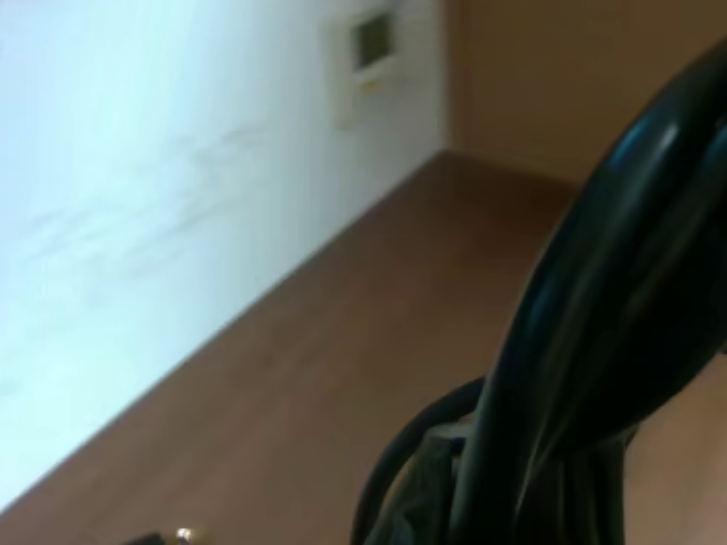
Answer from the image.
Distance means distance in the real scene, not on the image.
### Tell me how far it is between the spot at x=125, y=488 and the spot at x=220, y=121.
~32.2cm

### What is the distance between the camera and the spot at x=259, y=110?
About 67.9cm from the camera.

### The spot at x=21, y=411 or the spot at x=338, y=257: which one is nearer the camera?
The spot at x=21, y=411 is closer to the camera.

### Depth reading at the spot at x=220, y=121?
It's 64.2cm away.

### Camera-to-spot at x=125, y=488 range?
That's 59.2cm.

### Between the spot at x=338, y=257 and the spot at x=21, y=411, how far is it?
35.6cm

